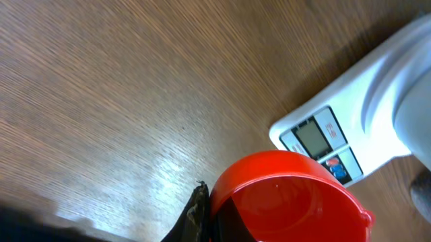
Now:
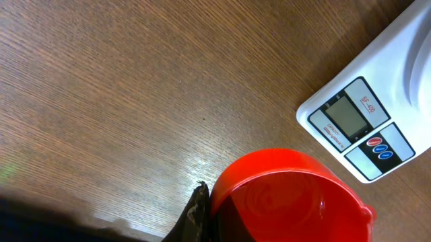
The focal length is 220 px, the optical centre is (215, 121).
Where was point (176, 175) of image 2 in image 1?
[149, 178]
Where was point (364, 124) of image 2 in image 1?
[326, 146]
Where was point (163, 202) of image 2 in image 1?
[132, 203]
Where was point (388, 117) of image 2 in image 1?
[346, 143]
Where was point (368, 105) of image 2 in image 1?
[331, 131]
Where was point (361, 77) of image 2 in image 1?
[329, 106]
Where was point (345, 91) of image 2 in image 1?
[313, 117]
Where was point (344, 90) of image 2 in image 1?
[313, 115]
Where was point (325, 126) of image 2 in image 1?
[293, 145]
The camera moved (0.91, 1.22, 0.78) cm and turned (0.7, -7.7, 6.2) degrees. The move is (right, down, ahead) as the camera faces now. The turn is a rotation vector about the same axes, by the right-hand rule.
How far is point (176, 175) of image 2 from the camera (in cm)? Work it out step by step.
Same point in image 1: (149, 178)
Lens distortion: small
Without the rotation = (149, 178) rotated by (-0.7, 7.7, -6.2) degrees = (186, 184)
Disparity in x = 186 - 176 = 10 px
Pixels from centre = 186 - 215 = -29 px
Depth = (focal length · move right - pixels from centre · move ahead) / disparity = (220 · 0.91 - (-29) · 0.78) / 10 = (200.2 - (-22.62)) / 10 = 222.82 / 10 = 22.3 cm
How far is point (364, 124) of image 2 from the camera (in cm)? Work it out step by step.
Same point in image 1: (326, 146)
Lens distortion: small
Without the rotation = (326, 146) rotated by (-0.7, 7.7, -6.2) degrees = (369, 136)
Disparity in y = 136 - 124 = 12 px
Pixels from centre = 136 - 121 = 15 px
Depth = (focal length · move down - pixels from centre · move ahead) / disparity = (220 · 1.22 - 15 · 0.78) / 12 = (268.4 - 11.7) / 12 = 256.7 / 12 = 21.4 cm
